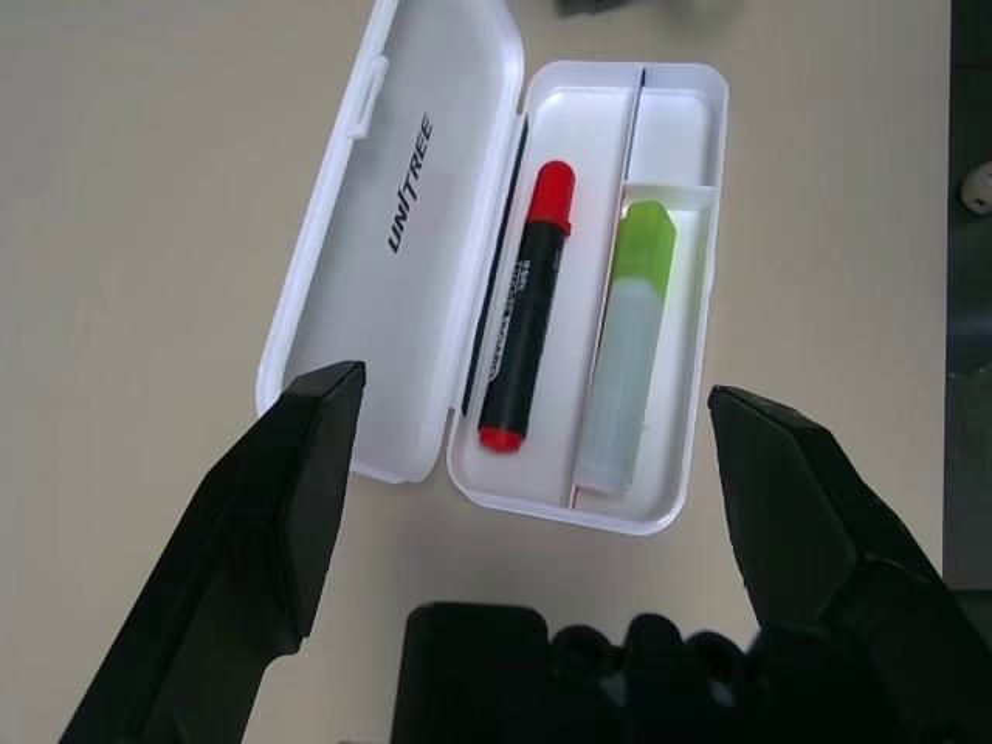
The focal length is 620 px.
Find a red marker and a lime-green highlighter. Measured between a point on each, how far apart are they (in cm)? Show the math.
Red marker: pixel (524, 306), depth ≈ 23.6 cm
Lime-green highlighter: pixel (633, 346), depth ≈ 22.2 cm
Gap across the image ≈ 4.2 cm
Depth gap = 23.6 - 22.2 = 1.4 cm
Distance = √(gap across the image² + depth gap²) = √(4.2² + 1.4²) = 4.4 cm
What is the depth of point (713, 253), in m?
0.237
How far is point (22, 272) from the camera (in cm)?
32.5
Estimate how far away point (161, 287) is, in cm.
29.8
